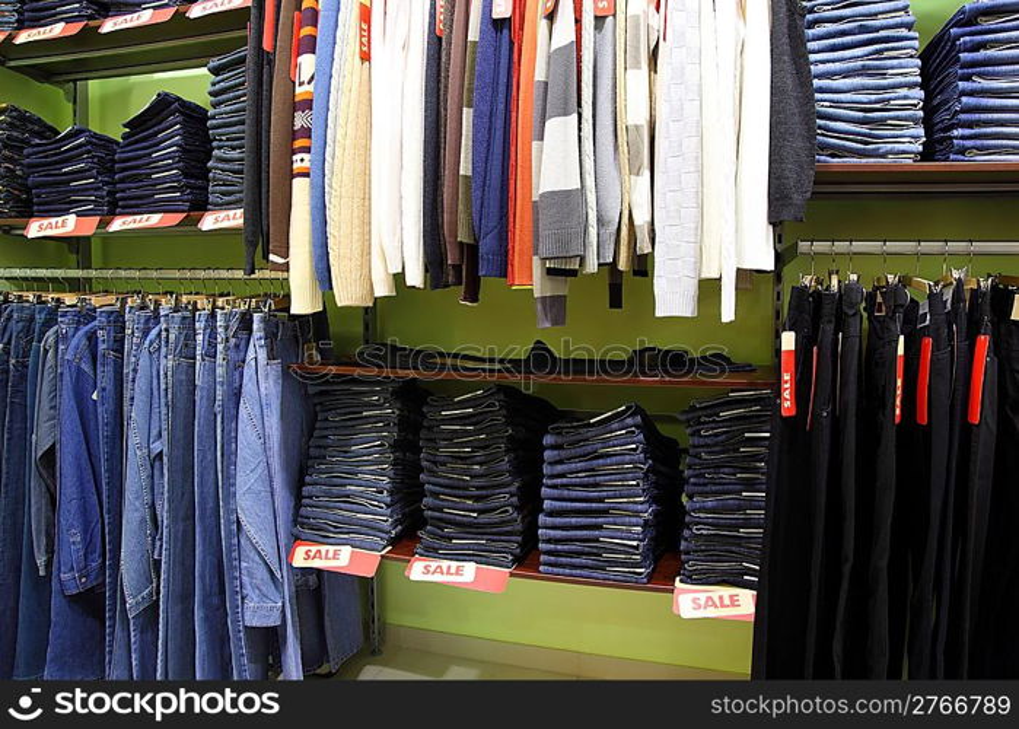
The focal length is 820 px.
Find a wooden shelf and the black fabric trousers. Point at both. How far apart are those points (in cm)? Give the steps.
Wooden shelf: pixel (481, 373), depth ≈ 183.8 cm
Black fabric trousers: pixel (786, 519), depth ≈ 166.4 cm
Offset in the image plane ≈ 68.9 cm
Depth offset = 183.8 - 166.4 = 17.4 cm
Distance = √(offset in the image plane² + depth offset²) = √(68.9² + 17.4²) = 71.1 cm
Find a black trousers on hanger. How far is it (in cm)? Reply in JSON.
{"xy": [847, 492], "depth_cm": 158.3}
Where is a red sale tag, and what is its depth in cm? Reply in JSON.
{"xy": [458, 575], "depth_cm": 184.0}
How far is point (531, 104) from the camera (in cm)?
162.7
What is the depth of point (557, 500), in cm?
183.7
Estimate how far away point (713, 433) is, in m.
1.78
